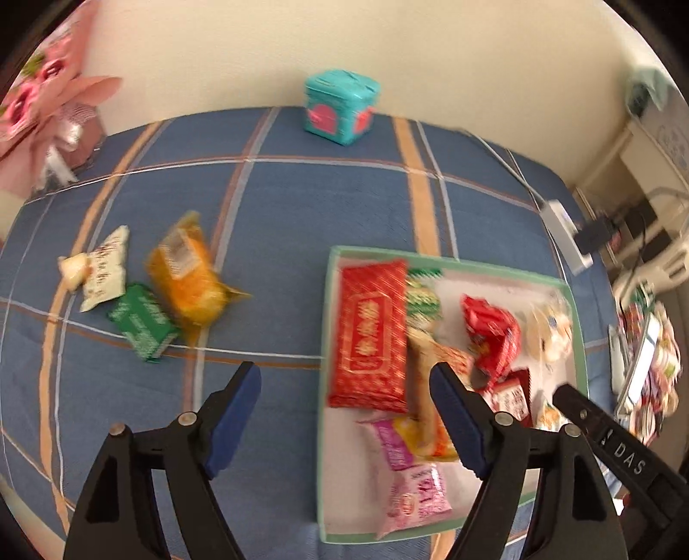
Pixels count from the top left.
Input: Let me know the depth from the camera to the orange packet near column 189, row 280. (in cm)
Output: 17.3 cm.
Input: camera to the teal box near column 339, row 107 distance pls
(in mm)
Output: 259 mm.
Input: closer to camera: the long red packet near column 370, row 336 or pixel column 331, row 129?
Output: The long red packet near column 370, row 336.
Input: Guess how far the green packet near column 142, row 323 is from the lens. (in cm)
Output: 17.0 cm.
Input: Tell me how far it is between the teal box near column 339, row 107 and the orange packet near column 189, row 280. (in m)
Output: 0.255 m.
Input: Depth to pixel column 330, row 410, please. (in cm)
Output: 18.8 cm.
